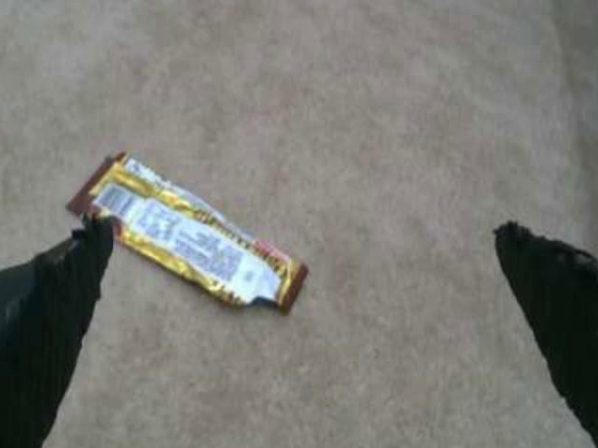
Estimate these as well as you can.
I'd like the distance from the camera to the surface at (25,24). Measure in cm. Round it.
54
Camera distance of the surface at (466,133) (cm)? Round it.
62
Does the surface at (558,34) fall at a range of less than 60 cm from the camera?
No.
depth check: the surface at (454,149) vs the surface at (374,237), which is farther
surface at (454,149)
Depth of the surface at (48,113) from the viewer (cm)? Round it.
46
